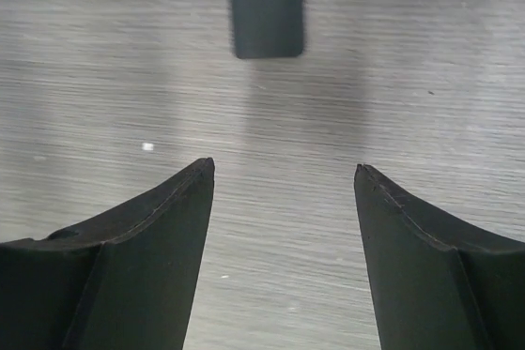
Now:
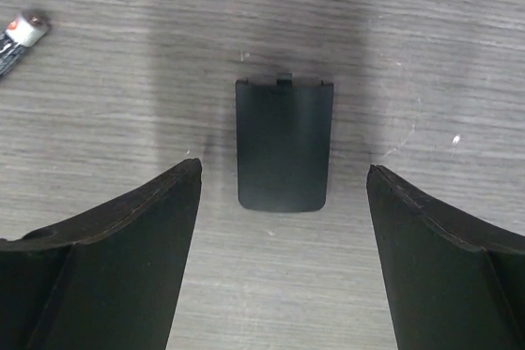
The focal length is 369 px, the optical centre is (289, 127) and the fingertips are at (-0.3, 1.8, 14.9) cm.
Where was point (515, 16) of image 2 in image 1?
out of view
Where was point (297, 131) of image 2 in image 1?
out of view
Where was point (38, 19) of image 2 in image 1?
out of view
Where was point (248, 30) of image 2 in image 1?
out of view
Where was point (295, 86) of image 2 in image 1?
out of view
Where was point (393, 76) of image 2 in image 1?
out of view
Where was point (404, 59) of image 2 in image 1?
out of view
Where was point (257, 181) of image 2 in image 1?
[249, 38]
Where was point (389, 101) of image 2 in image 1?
out of view
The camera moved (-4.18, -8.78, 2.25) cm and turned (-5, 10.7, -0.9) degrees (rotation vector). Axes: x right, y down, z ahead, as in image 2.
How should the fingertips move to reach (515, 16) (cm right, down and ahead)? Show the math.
Match in image 1: out of view, so can't triangulate
Depth ~ 13.6 cm
Right of the camera = (x - centre x) * depth / focal length = (515 - 289) * 13.6 / 369 = 8.3 cm
Down from the camera = (y - centre y) * depth / focal length = (16 - 127) * 13.6 / 369 = -4.1 cm
From the fingertips = (right, down, depth) - fingertips = (8.3, -4.1, 13.6) - (-0.3, 1.8, 14.9) = (8.6, -5.9, -1.3) cm
If I closed now, would that point be between the fingertips? no
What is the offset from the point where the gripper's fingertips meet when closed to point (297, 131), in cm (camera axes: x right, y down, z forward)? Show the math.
Match in image 1: out of view, so can't triangulate
Depth ~ 14.8 cm
Right of the camera = (x - centre x) * depth / focal length = (297 - 289) * 14.8 / 369 = 0.3 cm
Down from the camera = (y - centre y) * depth / focal length = (131 - 127) * 14.8 / 369 = 0.2 cm
From the fingertips = (right, down, depth) - fingertips = (0.3, 0.2, 14.8) - (-0.3, 1.8, 14.9) = (0.6, -1.6, -0.1) cm
If I closed now, would that point be between the fingertips? maybe
